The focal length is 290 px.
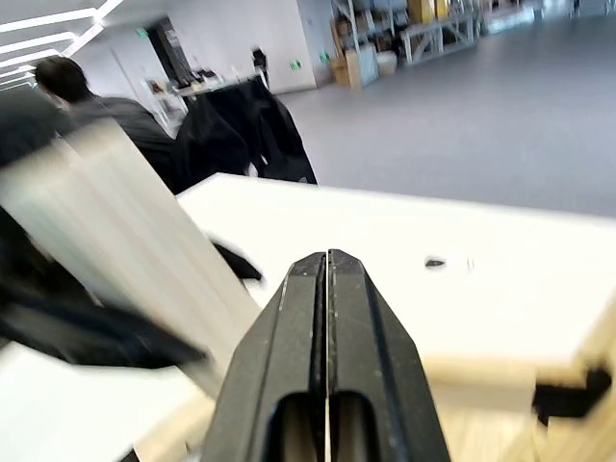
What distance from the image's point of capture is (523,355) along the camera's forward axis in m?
0.241

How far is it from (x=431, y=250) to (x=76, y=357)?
349 mm

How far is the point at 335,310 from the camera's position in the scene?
6.4 cm

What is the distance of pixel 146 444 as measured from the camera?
0.779ft

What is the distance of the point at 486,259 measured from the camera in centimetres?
33.7

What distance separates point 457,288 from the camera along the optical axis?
31.4 cm

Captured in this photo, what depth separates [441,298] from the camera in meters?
0.309

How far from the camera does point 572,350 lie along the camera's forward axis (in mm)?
233

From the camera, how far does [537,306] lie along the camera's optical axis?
275 mm

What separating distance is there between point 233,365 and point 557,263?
1.191 feet

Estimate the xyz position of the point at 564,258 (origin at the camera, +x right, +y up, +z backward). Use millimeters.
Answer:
(257, -16, -310)

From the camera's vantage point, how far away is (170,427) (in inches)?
9.61

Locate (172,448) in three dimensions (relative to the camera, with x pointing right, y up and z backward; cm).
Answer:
(-11.9, -16.4, -23.5)

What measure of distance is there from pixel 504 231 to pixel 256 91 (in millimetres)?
1022

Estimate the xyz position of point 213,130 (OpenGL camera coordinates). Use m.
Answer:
(-0.359, 0.379, -0.977)

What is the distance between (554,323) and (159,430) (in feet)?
1.150
